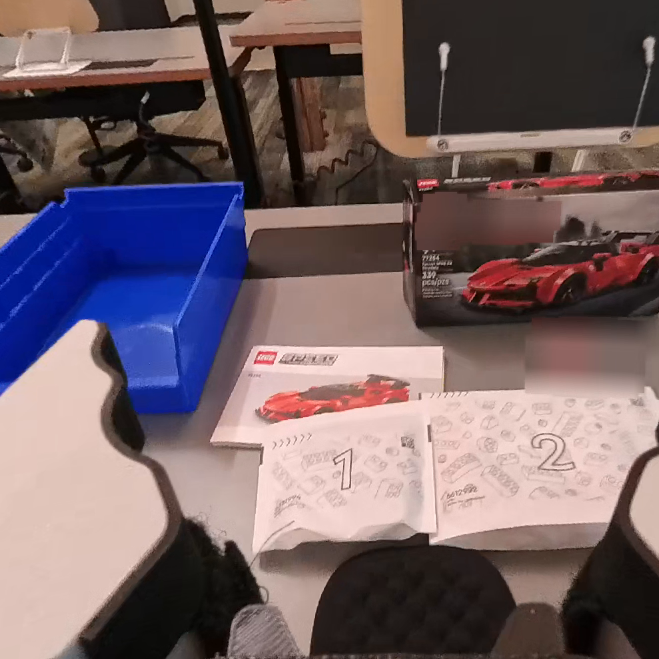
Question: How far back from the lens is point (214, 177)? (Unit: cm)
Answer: Approximately 275.6 centimetres

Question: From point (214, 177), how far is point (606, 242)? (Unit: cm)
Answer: Approximately 250.0 centimetres

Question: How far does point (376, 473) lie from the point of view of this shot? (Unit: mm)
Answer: Approximately 390 millimetres

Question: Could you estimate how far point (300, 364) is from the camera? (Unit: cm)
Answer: Approximately 53.2 centimetres

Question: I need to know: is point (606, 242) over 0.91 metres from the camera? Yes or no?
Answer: No

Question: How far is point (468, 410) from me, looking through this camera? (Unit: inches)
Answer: Approximately 17.1 inches

